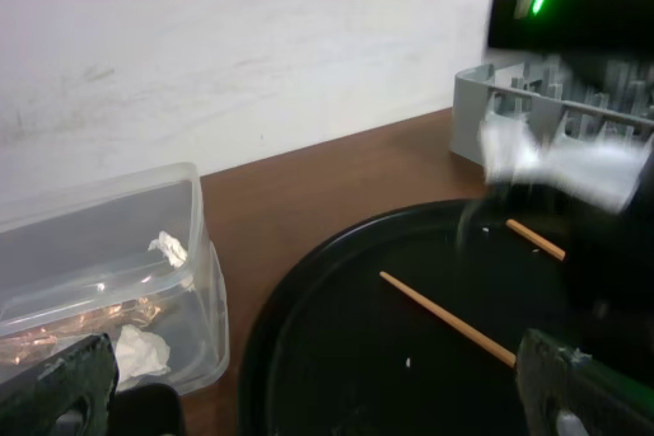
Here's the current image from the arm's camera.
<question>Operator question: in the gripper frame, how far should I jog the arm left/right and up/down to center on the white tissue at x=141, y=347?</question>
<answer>left: 12.4 cm and down: 14.3 cm</answer>
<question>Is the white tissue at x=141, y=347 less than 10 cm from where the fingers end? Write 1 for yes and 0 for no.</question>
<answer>0</answer>
